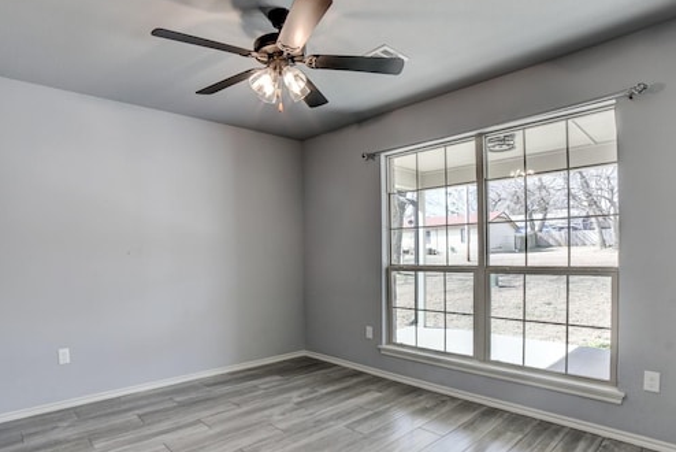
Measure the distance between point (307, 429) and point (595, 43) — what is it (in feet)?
10.5

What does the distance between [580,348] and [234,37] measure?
122 inches

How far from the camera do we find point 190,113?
12.8 feet

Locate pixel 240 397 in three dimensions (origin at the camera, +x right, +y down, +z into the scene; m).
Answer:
(-0.84, 1.46, 3.33)

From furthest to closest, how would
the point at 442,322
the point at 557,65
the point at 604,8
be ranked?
the point at 442,322
the point at 557,65
the point at 604,8

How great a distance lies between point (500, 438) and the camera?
2574 mm

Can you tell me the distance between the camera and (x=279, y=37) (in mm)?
1927

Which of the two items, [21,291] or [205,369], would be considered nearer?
[21,291]

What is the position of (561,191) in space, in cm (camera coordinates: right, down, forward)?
(160, -24, 297)

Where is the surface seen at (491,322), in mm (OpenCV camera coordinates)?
(1246, 792, 3290)

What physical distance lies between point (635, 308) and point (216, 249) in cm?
349

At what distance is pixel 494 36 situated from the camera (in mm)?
2642

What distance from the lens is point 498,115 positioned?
323cm

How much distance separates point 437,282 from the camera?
146 inches

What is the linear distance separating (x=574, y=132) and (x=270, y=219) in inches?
118

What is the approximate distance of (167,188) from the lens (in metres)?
3.82

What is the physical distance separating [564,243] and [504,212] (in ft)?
1.66

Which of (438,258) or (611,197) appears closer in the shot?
(611,197)

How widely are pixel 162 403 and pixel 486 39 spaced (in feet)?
11.8

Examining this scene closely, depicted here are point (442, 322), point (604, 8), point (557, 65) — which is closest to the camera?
point (604, 8)

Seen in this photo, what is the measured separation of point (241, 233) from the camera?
14.2 ft

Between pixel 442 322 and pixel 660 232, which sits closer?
pixel 660 232

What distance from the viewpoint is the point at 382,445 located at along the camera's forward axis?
8.16ft
